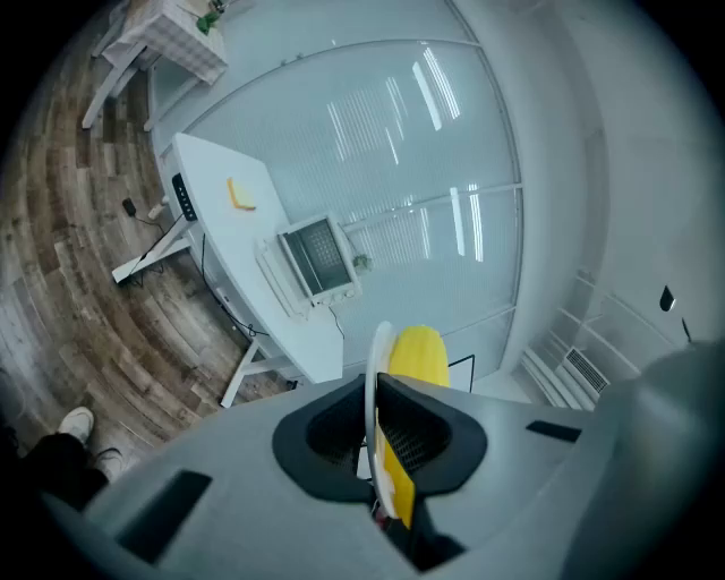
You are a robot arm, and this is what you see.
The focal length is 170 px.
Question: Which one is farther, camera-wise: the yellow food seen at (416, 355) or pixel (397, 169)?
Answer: Pixel (397, 169)

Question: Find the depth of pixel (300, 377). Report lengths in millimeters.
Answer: Around 1363 mm

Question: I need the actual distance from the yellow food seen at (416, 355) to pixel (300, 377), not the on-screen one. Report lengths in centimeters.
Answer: Around 156.0 cm

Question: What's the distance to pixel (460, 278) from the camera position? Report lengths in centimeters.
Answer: Around 118.5 cm

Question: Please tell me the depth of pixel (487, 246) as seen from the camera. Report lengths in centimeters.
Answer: Around 108.4 cm

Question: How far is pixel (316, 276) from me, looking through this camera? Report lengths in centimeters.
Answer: Around 81.4 cm

